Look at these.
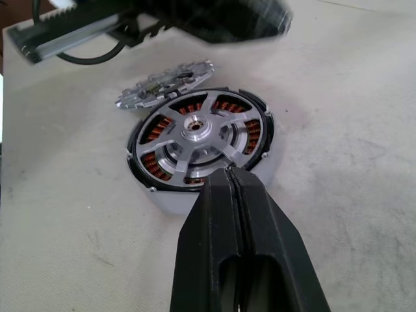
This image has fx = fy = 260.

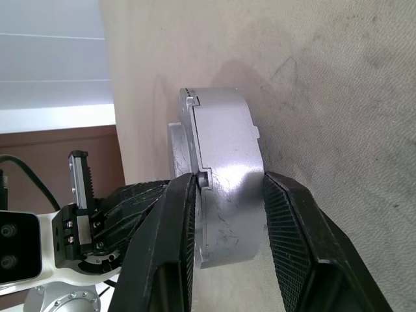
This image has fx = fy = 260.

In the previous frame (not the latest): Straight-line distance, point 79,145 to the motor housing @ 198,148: 118 mm.
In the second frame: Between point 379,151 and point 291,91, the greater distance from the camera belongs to point 291,91.
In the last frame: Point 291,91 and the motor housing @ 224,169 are 48 mm apart.
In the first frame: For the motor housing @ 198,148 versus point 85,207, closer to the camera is the motor housing @ 198,148.
